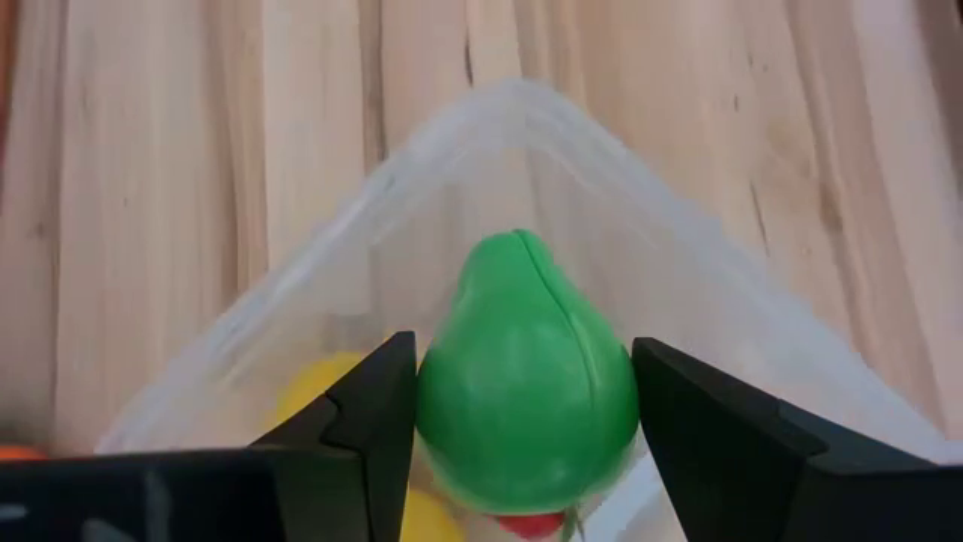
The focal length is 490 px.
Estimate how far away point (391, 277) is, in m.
0.196
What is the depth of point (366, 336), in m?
0.194
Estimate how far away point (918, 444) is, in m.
0.176
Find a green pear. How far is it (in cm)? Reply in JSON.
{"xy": [522, 369], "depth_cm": 9.2}
